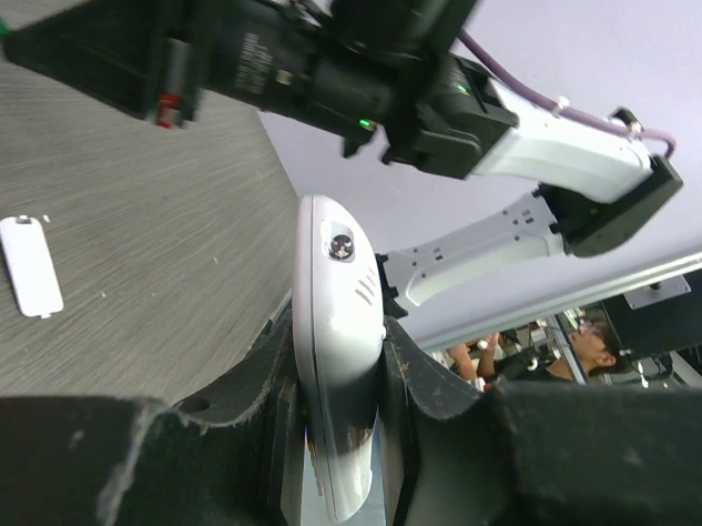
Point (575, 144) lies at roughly 335 millimetres from the camera.
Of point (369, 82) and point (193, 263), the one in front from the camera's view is point (369, 82).
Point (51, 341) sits 259 millimetres from the camera.
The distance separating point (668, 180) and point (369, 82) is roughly 290 millimetres.
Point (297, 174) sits 806 millimetres from the camera.
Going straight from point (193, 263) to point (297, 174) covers 421 millimetres.
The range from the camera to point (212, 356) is 398 millimetres.
